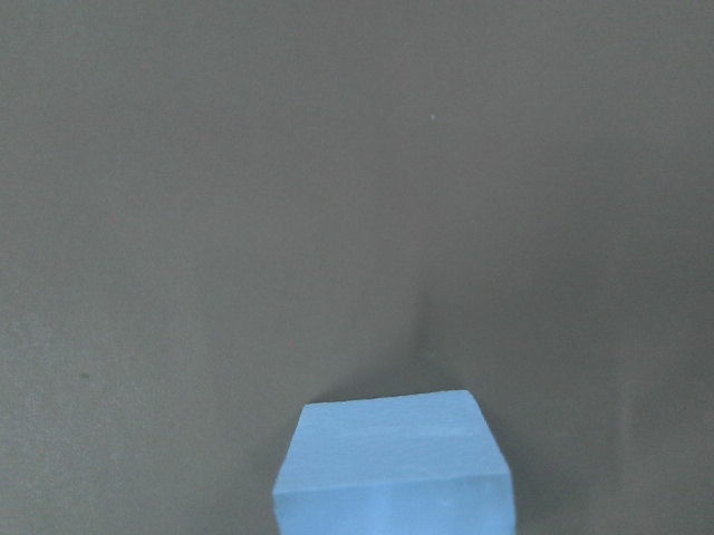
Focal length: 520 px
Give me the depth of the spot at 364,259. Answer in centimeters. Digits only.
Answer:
18.3
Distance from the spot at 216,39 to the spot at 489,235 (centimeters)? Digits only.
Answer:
11.4
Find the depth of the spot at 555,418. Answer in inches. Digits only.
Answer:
7.4
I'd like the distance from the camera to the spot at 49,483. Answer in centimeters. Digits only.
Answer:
19.9
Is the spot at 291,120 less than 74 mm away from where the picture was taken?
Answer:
No
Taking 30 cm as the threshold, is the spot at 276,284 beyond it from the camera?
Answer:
No
